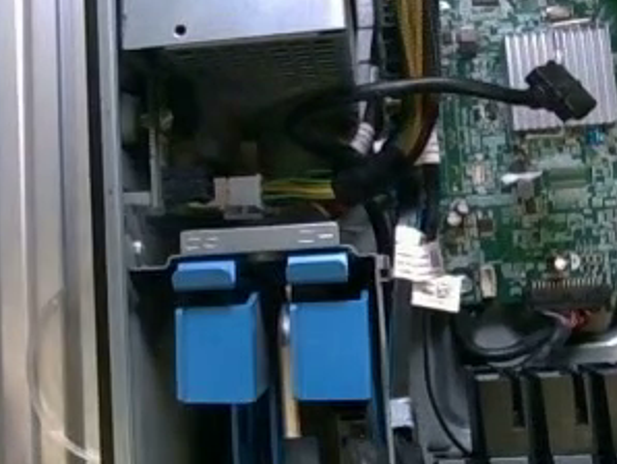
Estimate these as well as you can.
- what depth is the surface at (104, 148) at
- I'd estimate 0.217 meters.
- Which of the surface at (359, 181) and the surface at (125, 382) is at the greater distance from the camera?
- The surface at (359, 181) sits farther back.
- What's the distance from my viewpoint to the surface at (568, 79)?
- About 0.307 meters from the camera.
